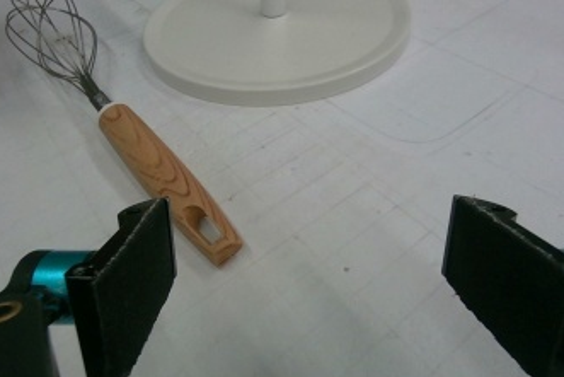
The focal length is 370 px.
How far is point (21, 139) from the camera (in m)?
0.238
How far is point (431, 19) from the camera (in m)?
0.289
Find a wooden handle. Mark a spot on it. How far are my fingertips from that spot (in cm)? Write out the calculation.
Where the fingertips would meet: pixel (299, 226), depth ~ 11.2 cm
Wooden handle: pixel (166, 179), depth ~ 17.7 cm
Ahead = object depth - fingertip depth = 17.7 - 11.2 = 6.5 cm
Right of the fingertips ~ -5.8 cm
Down from the fingertips ~ -1.8 cm
Straight-line distance = sqrt(ahead**2 + right**2 + down**2) = sqrt(6.5**2 + (-5.8)**2 + (-1.8)**2) = 8.9 cm
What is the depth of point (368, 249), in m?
0.164
